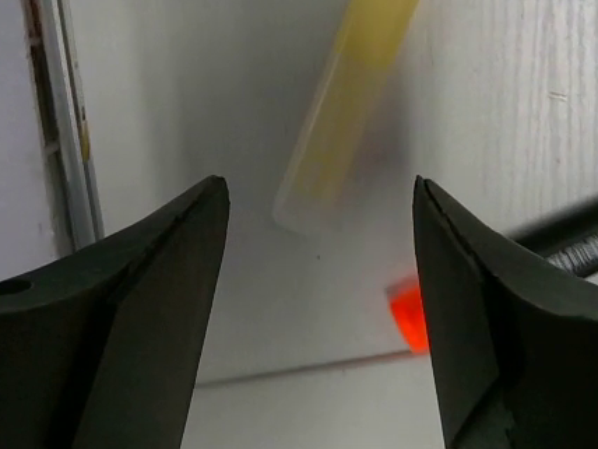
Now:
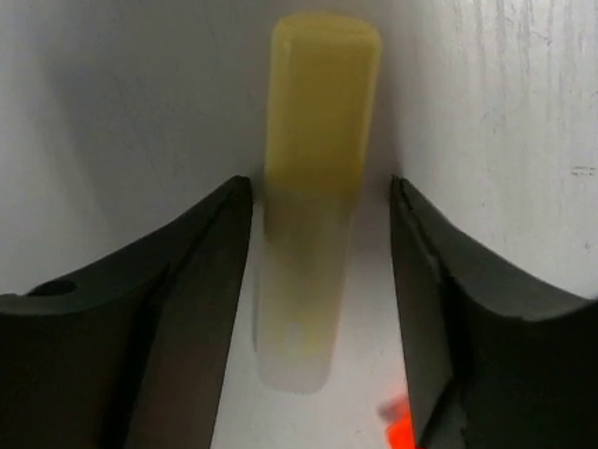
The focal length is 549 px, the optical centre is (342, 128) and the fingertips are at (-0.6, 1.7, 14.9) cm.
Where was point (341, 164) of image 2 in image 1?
[383, 54]
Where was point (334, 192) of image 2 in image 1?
[374, 72]
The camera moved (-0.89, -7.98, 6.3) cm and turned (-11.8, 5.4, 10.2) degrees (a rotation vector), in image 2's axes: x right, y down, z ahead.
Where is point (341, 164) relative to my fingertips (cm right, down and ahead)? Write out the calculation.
Match in image 1: (383, 54)
Lens distortion: small
Corrected for the turn = (383, 54) rotated by (11.8, -5.4, -10.2) degrees = (307, -67)
Shift in y = -67 - 164 = -231 px
Pixels from centre = -67 - 128 = -195 px
Depth = (focal length * move down - pixels from centre * move ahead) / shift = (549 * (-7.98) - (-195) * 6.3) / (-231) = (-4381.02 - (-1228.5)) / (-231) = -3152.52 / (-231) = 13.6 cm
Right of the camera = (x - centre x) * depth / focal length = (341 - 342) * 13.6 / 549 = 0.0 cm
Down from the camera = (y - centre y) * depth / focal length = (164 - 128) * 13.6 / 549 = 0.9 cm
From the fingertips = (right, down, depth) - fingertips = (0.0, 0.9, 13.6) - (-0.6, 1.7, 14.9) = (0.6, -0.8, -1.3) cm
Would the fingertips close on that exact spot? maybe
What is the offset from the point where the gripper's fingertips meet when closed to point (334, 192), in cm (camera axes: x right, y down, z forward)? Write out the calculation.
Match in image 1: (374, 72)
Lens distortion: small
Corrected for the turn = (374, 72) rotated by (11.8, -5.4, -10.2) degrees = (301, -46)
Shift in y = -46 - 192 = -238 px
Pixels from centre = -46 - 128 = -174 px
Depth = (focal length * move down - pixels from centre * move ahead) / shift = (549 * (-7.98) - (-174) * 6.3) / (-238) = (-4381.02 - (-1096.2)) / (-238) = -3284.82 / (-238) = 13.8 cm
Right of the camera = (x - centre x) * depth / focal length = (334 - 342) * 13.8 / 549 = -0.2 cm
Down from the camera = (y - centre y) * depth / focal length = (192 - 128) * 13.8 / 549 = 1.6 cm
From the fingertips = (right, down, depth) - fingertips = (-0.2, 1.6, 13.8) - (-0.6, 1.7, 14.9) = (0.4, -0.1, -1.1) cm
Would the fingertips close on that exact spot? yes
